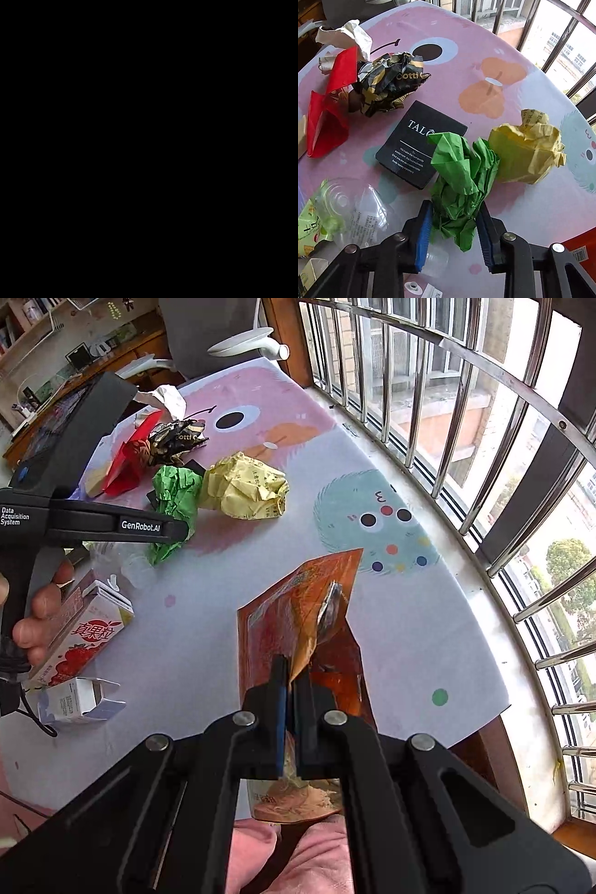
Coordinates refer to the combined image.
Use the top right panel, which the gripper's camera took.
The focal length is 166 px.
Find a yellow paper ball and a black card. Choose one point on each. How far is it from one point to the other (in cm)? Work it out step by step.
Yellow paper ball: pixel (523, 153), depth: about 10.6 cm
Black card: pixel (416, 143), depth: about 14.7 cm
Difference in the image plane: about 8.2 cm
Depth difference = 14.7 - 10.6 = 4.1 cm
Straight-line distance = sqrt(difference in the image plane^2 + depth difference^2) = sqrt(8.2^2 + 4.1^2) = 9.2 cm
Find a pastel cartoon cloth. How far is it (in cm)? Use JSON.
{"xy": [540, 218], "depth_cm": 14.2}
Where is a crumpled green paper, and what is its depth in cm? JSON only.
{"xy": [462, 170], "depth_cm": 9.5}
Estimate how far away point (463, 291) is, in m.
0.126
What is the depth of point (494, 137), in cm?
11.8
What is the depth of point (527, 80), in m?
0.180
